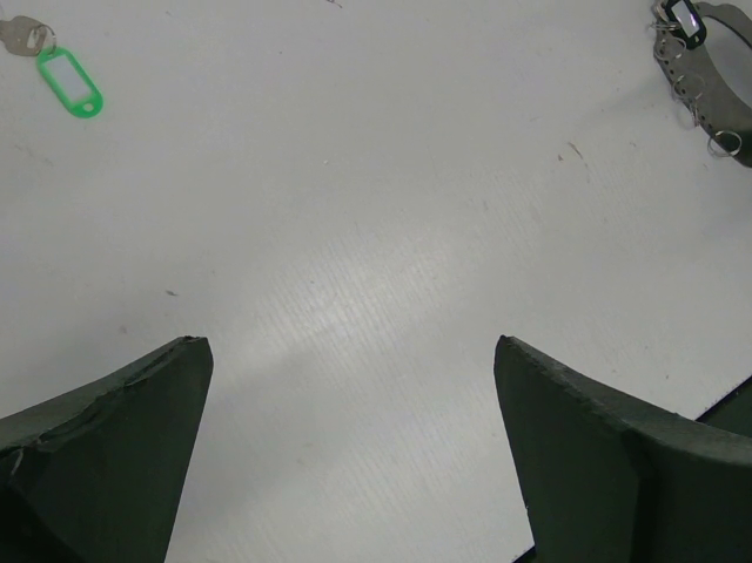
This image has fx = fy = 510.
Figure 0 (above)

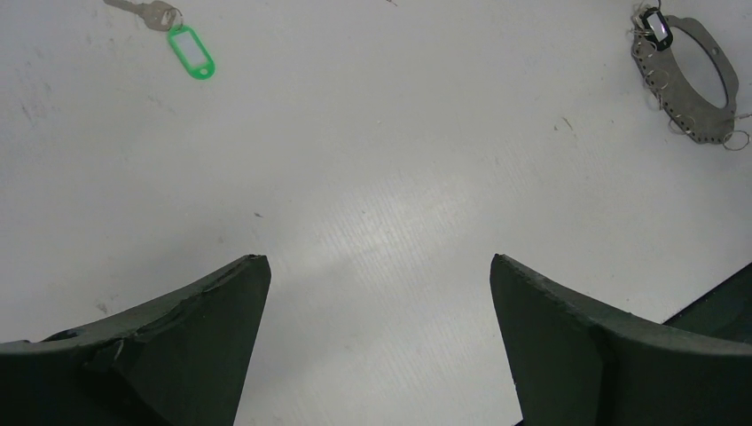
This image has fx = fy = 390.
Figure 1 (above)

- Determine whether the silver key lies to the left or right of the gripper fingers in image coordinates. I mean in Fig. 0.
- Left
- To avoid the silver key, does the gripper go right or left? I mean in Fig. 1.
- Right
